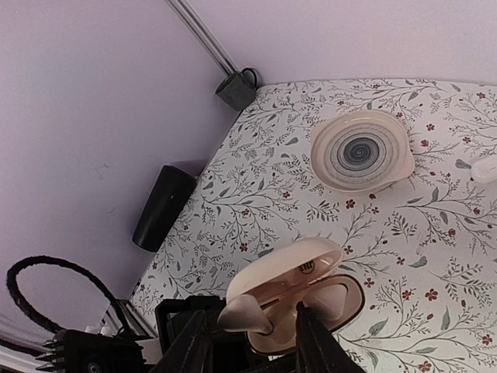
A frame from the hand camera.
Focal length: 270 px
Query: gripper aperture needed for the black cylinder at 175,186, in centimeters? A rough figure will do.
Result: It's about 8 centimeters across.
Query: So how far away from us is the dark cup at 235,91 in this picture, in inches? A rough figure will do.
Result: It's roughly 28 inches from the lens.
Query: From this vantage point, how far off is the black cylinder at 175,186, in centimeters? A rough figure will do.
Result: It's roughly 62 centimeters from the lens.
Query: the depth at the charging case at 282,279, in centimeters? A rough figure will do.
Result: 10 centimeters.
